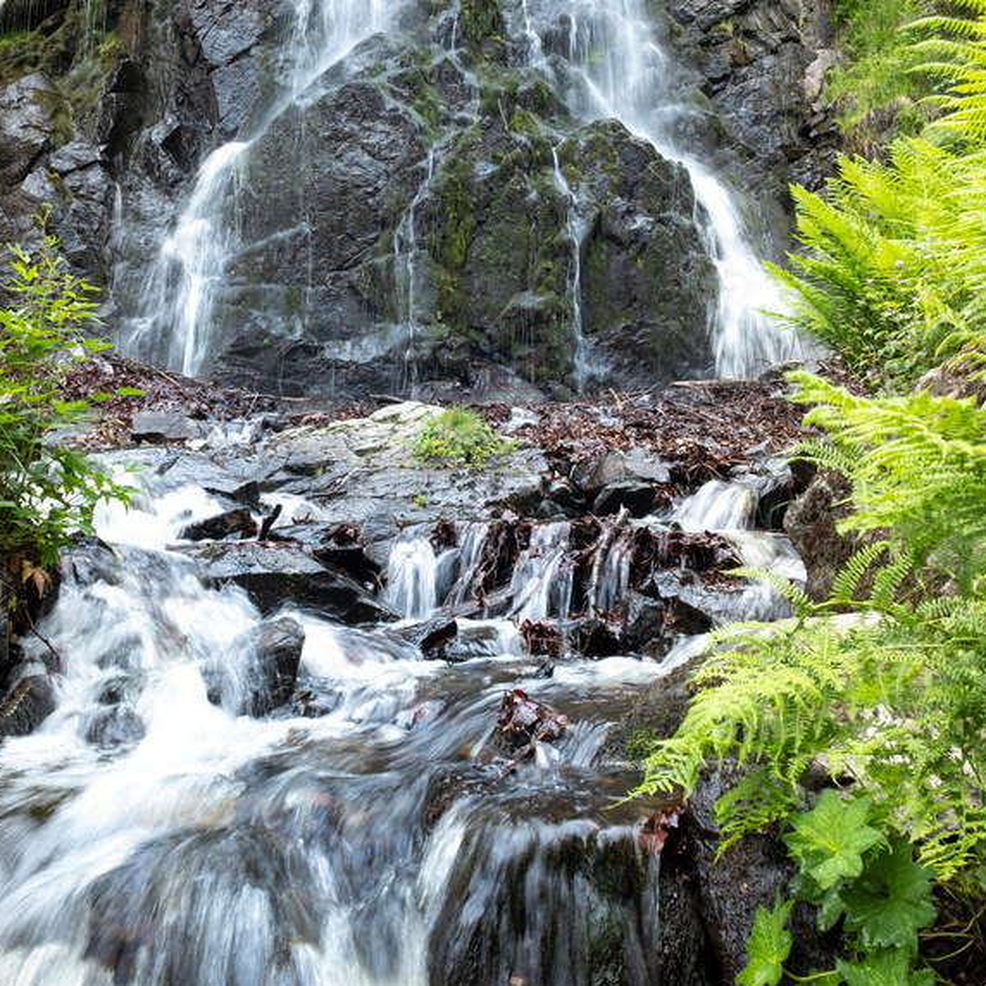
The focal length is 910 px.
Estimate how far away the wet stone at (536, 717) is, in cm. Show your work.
Endpoints: (503, 695), (562, 732)
Actual size ≈ 31.5 cm
Size in pixels = √((562 - 503)² + (732 - 695)²) = 70 px
Distance from the camera = focal length × actual size / size in pixels = 910 × 31.5 / 70 = 409.5 cm
